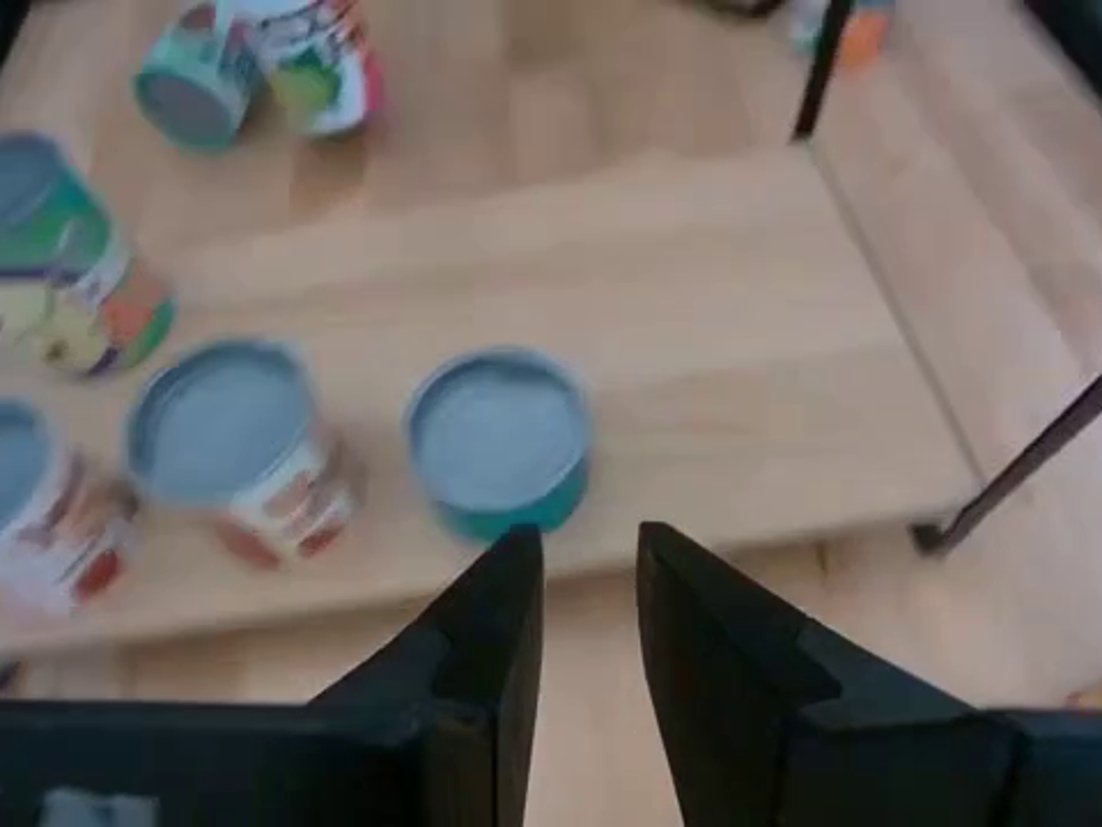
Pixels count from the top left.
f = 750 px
<question>If this image were displayed mirrored, would the sauce can at column 1, row 217 show up on the left or right half?</question>
<answer>right</answer>
<question>After rotating the image 180 degrees, does the sauce can at column 1, row 217 appear to the left of the chicken-soup can at column 237, row 455?</question>
<answer>no</answer>
<question>If you listed the objects in the order a Hebrew reader scans a line, which comes last, the teal tuna can at column 497, row 423 or the chicken-soup can at column 237, row 455?</question>
<answer>the chicken-soup can</answer>
<question>If the screen darkens row by row starting at the bottom, which of the sauce can at column 1, row 217 or the chicken-soup can at column 237, row 455 goes dark first?</question>
<answer>the chicken-soup can</answer>
